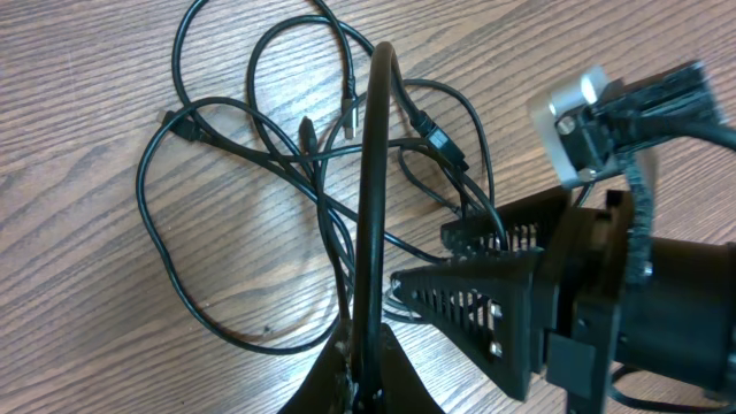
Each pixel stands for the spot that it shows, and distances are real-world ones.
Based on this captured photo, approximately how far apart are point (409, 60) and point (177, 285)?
23.3 centimetres

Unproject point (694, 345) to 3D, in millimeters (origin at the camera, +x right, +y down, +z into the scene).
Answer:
(118, 50, 134)

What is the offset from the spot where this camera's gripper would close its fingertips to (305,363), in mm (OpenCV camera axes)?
(-47, 84, 187)

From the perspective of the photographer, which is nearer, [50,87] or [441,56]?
[50,87]

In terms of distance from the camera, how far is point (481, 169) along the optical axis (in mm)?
311

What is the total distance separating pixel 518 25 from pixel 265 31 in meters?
0.206

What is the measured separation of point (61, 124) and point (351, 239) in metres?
0.198

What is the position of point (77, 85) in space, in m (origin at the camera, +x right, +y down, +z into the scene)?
(-0.180, -0.075, 0.228)

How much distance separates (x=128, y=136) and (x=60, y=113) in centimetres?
3.8

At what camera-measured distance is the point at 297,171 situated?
0.265m

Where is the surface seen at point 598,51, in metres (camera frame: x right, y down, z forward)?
(0.208, -0.142, 0.334)

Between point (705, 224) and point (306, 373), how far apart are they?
0.430 metres

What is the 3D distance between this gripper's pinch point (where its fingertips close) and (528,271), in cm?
7.7

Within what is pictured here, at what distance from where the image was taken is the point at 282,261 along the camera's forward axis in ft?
0.888

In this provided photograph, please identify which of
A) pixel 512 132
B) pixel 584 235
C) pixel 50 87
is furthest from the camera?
pixel 512 132

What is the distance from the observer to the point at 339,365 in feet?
0.224

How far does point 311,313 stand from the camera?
0.918ft

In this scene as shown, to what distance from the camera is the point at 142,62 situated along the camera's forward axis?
0.237 meters

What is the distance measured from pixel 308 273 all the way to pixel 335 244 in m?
0.029

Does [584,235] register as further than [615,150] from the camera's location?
Yes

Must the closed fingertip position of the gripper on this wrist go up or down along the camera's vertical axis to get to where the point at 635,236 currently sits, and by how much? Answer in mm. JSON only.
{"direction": "up", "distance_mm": 23}

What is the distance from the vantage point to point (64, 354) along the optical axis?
0.777 ft

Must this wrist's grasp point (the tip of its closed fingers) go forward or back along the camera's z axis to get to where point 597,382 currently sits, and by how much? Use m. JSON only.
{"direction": "forward", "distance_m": 0.039}

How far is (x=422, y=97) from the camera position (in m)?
0.291

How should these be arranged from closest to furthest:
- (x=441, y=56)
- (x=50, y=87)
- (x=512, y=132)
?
(x=50, y=87), (x=441, y=56), (x=512, y=132)

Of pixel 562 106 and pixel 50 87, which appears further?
pixel 50 87

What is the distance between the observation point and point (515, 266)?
0.147m
